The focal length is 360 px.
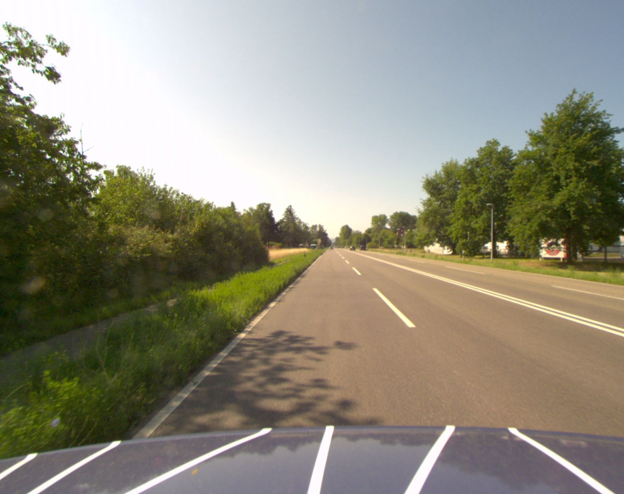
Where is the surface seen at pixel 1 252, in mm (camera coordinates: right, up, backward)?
(-5753, -107, -6983)

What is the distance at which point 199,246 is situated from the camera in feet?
64.8

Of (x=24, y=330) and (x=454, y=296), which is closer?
(x=24, y=330)

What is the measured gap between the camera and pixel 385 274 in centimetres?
1932

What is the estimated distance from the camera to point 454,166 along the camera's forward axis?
54701 millimetres

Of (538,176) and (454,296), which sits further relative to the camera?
(538,176)

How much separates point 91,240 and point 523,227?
3127cm

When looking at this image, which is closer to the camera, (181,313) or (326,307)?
(181,313)

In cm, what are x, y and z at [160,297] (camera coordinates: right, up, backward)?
(-494, -167, -1207)

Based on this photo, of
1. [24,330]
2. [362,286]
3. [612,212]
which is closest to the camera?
[24,330]

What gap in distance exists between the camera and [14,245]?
7.26 metres

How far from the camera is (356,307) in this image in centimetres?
961

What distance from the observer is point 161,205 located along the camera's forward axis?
18606 mm

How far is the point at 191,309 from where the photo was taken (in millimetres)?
7808

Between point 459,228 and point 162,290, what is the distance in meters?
40.2

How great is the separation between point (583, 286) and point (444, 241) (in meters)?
44.3

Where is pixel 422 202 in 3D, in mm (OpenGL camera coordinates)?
(19124, 7541, -60186)

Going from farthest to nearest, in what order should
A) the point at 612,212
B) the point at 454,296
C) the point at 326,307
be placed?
the point at 612,212
the point at 454,296
the point at 326,307

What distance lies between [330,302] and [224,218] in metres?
15.8

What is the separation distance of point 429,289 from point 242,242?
54.0ft

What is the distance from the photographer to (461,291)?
11568mm

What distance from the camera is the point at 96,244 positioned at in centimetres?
1289

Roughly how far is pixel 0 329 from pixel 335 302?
7.45m
